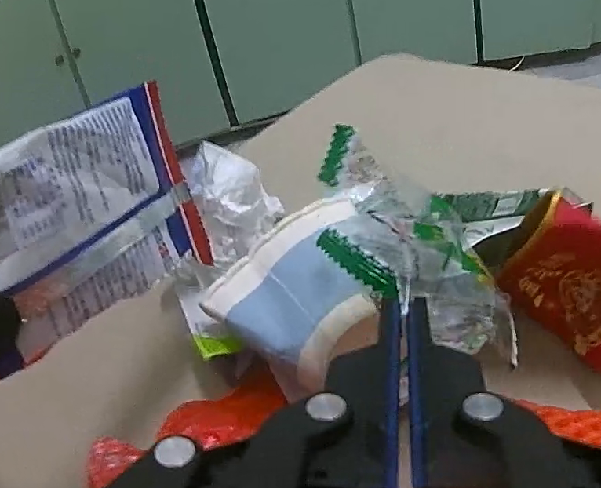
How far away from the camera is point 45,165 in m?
0.138

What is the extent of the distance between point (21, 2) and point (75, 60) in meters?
0.267

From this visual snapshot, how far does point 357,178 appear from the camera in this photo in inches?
5.85

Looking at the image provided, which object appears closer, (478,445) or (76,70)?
(478,445)

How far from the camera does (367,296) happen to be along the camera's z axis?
0.560 feet

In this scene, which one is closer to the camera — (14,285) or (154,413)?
(14,285)

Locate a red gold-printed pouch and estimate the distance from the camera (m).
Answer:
[588, 295], 0.171 m

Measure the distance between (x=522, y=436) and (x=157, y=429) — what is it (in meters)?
0.209

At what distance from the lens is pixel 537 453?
0.063m

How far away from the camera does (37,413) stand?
0.847 ft

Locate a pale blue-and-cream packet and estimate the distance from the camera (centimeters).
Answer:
[290,303], 18.5 centimeters

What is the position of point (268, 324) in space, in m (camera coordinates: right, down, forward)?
(-0.013, 0.031, 0.185)

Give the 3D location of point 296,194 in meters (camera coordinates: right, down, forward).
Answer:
(-0.003, -0.037, 0.358)

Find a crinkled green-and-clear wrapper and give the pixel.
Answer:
(439,264)

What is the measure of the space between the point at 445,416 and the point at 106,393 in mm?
233

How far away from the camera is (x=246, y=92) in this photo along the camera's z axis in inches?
57.50

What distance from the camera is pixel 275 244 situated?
20.9 centimetres

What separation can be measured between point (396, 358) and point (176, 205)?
0.103m

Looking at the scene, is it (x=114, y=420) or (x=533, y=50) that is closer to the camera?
(x=114, y=420)

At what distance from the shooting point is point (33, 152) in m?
0.135
